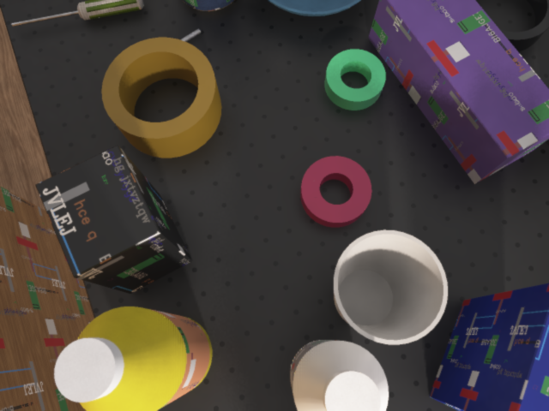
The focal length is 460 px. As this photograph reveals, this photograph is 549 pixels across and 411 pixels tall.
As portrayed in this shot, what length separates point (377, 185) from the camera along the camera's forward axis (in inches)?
18.16

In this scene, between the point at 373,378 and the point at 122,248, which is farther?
the point at 122,248

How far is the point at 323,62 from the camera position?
500mm

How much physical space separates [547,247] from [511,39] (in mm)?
216

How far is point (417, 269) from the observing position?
0.365 metres

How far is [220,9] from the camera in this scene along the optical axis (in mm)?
521

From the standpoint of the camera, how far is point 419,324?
0.339m

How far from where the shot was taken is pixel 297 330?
1.392 feet

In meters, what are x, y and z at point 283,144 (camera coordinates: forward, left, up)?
(0.475, -0.009, 0.063)

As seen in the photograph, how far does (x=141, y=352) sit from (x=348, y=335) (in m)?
0.219

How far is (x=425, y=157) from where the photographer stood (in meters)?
0.469

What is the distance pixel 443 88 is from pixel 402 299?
0.196 meters

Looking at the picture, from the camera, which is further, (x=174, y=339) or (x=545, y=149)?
(x=545, y=149)

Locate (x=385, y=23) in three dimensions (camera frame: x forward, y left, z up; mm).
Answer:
(461, -110, 181)

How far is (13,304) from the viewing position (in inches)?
31.88

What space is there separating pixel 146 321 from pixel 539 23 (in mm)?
483

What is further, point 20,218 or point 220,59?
point 20,218
